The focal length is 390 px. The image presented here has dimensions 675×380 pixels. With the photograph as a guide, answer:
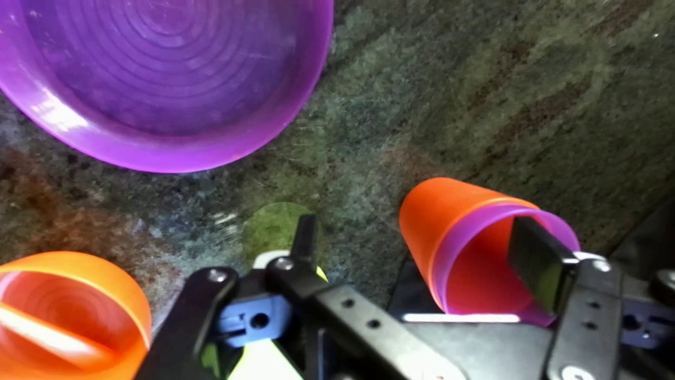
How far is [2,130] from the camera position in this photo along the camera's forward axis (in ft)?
0.74

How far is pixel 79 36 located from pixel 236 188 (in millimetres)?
121

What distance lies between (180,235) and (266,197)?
63 millimetres

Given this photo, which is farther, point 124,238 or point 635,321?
point 124,238

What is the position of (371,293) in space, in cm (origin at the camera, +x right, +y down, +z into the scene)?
(2.4, 8.0, 30.4)

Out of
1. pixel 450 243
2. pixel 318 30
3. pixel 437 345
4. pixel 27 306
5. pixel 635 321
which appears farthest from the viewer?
pixel 27 306

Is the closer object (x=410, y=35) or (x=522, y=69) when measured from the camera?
(x=410, y=35)

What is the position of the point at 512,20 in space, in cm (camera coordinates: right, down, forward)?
(11.6, -11.5, 26.1)

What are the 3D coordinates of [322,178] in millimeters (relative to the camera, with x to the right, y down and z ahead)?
(-12, -9, 269)

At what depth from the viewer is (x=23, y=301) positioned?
24.8 cm

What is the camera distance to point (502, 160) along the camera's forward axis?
0.29 m

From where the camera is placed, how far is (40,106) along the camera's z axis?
8.28 inches

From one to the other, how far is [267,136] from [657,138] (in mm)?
308

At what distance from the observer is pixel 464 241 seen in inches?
7.40

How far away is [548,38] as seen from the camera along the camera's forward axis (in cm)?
26.9

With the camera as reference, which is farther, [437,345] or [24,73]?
[24,73]

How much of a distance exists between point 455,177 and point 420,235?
78 millimetres

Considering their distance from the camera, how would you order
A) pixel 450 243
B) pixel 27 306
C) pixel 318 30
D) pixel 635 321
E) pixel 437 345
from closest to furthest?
1. pixel 437 345
2. pixel 635 321
3. pixel 450 243
4. pixel 318 30
5. pixel 27 306

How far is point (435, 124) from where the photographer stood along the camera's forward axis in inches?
10.73

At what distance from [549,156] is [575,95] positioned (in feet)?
0.15

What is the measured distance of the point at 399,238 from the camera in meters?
0.29

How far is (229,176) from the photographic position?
0.26m

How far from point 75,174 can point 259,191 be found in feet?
0.37
